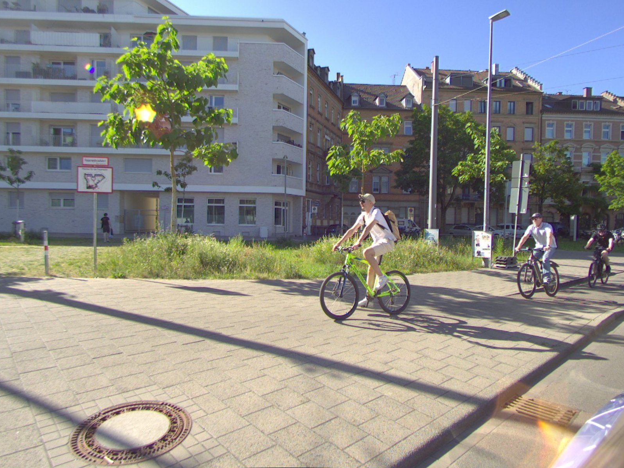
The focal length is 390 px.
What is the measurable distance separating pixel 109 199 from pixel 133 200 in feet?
11.5

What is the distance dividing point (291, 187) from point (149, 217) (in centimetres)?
1696

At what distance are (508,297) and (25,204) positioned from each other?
38.2 metres

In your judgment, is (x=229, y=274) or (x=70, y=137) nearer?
(x=229, y=274)

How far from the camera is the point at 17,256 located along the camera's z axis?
11895 mm

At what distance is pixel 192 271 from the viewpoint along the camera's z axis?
30.8 feet

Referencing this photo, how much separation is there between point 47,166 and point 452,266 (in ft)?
114

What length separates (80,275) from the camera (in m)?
8.23

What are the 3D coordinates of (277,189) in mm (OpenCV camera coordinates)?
(-3069, -3759, 33871)

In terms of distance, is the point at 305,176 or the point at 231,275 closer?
the point at 231,275

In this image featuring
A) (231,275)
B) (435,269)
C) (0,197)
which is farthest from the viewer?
(0,197)

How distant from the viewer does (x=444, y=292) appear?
8.23m

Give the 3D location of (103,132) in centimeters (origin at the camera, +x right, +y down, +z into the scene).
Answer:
(-593, -277, 1062)

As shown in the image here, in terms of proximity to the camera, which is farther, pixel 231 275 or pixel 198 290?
pixel 231 275

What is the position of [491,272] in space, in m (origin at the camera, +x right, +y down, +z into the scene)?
(5.39, 1.11, 12.06)

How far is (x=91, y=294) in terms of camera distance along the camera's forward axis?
636 centimetres

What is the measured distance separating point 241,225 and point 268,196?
343 centimetres

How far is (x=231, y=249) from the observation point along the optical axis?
11126mm

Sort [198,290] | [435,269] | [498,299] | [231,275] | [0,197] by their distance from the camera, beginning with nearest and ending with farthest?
[198,290] < [498,299] < [231,275] < [435,269] < [0,197]

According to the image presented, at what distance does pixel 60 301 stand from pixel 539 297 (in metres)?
9.01

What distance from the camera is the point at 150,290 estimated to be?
6.87m

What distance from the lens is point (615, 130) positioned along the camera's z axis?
53.5 m

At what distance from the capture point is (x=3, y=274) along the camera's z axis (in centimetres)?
799
